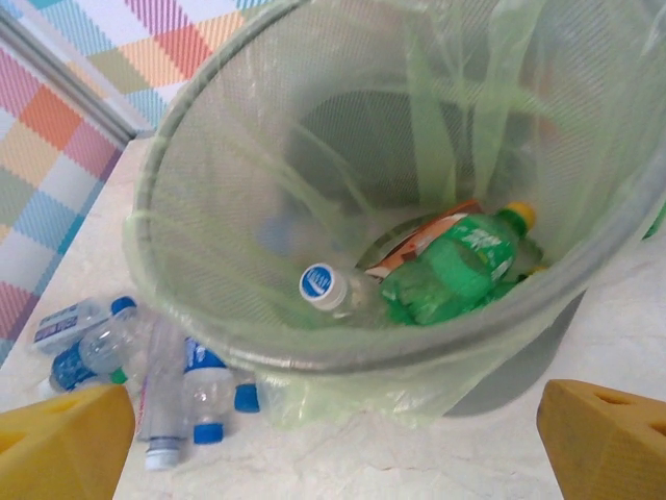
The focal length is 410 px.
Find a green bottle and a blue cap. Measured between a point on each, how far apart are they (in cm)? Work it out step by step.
Green bottle: pixel (459, 270), depth ≈ 33.0 cm
Blue cap: pixel (206, 432), depth ≈ 42.1 cm
Gap in the image plane ≈ 28.9 cm
Depth gap = 42.1 − 33.0 = 9.1 cm
Distance = √(gap in the image plane² + depth gap²) = √(28.9² + 9.1²) = 30.3 cm
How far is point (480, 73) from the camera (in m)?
0.28
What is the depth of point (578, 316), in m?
0.37
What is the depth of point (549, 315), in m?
0.12
